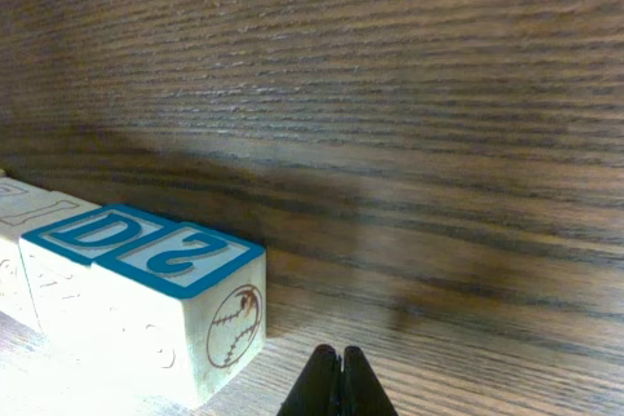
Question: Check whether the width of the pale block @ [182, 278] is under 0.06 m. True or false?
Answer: True

